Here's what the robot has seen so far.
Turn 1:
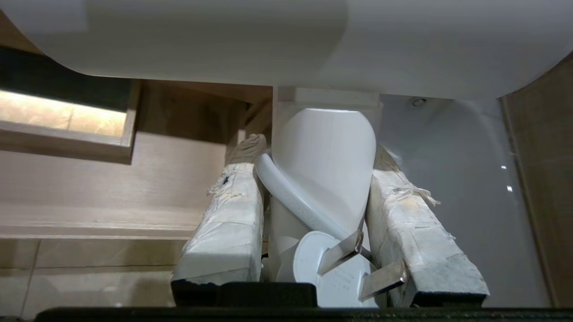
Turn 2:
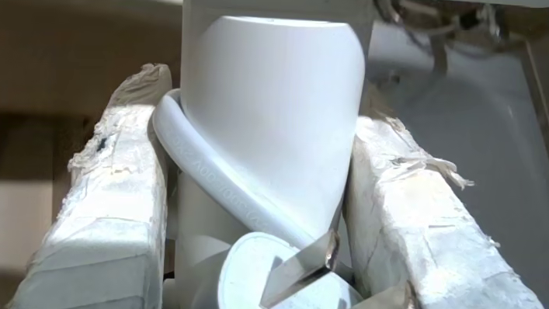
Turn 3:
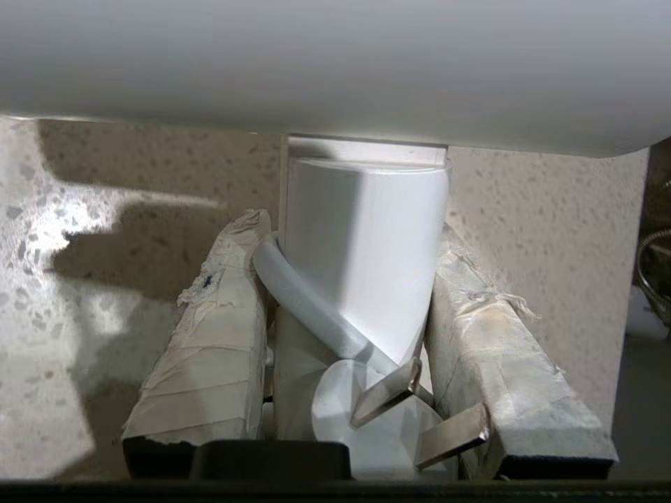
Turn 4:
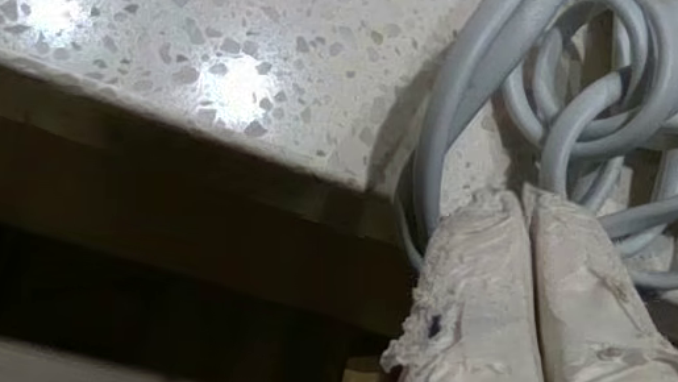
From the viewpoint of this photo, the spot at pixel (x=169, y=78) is 8 inches away.
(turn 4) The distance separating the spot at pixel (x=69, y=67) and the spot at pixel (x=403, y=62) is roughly 3 inches.
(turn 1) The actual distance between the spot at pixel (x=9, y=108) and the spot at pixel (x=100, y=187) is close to 11 inches.
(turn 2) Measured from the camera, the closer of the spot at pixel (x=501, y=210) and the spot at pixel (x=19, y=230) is the spot at pixel (x=19, y=230).
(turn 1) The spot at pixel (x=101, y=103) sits 32 inches from the camera.
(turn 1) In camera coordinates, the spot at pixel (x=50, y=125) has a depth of 29 inches.
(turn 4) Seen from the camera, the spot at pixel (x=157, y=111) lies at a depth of 8 inches.
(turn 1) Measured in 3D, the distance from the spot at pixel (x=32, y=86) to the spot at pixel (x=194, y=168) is 18 inches.
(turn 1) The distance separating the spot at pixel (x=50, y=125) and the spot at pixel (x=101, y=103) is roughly 5 inches.
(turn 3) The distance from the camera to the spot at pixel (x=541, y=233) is 10 inches.
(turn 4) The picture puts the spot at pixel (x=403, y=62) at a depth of 8 inches.
